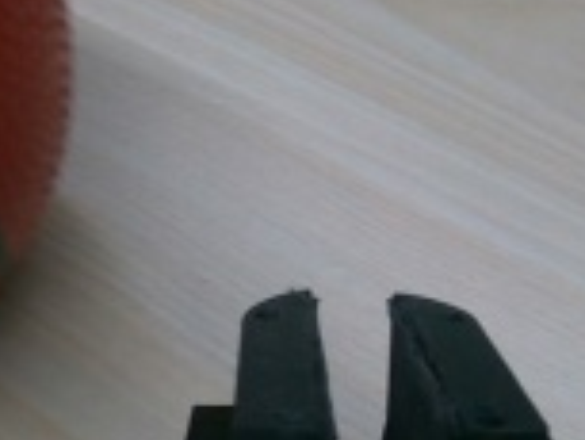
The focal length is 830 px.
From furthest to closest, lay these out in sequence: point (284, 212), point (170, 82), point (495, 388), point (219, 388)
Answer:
point (170, 82) > point (284, 212) > point (219, 388) > point (495, 388)

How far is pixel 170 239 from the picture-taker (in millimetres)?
181

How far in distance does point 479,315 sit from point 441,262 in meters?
0.014

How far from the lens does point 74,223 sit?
184 mm

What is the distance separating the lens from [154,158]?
0.194 m

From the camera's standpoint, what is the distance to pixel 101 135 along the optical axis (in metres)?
0.198

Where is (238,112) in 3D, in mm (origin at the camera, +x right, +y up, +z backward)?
(-13, 25, -201)

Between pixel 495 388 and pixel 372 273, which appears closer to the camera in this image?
pixel 495 388

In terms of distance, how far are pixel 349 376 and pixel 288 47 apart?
90 millimetres

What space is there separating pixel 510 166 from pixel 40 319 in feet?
0.356

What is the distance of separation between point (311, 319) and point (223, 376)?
69mm

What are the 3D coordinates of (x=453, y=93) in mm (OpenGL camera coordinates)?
(38, 30, -203)

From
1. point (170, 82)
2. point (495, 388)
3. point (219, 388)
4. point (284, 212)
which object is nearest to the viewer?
point (495, 388)

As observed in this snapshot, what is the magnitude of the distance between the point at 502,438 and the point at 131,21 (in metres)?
0.171

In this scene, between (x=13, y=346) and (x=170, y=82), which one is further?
(x=170, y=82)

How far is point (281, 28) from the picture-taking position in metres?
0.216

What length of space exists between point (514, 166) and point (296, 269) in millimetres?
56

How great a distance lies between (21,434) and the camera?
0.513 feet

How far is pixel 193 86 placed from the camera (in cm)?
20.6

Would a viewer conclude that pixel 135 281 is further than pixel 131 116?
No

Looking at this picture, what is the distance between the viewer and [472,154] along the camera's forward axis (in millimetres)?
193

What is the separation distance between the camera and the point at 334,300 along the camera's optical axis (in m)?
0.172

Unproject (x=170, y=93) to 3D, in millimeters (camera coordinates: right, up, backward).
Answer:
(-30, 30, -204)
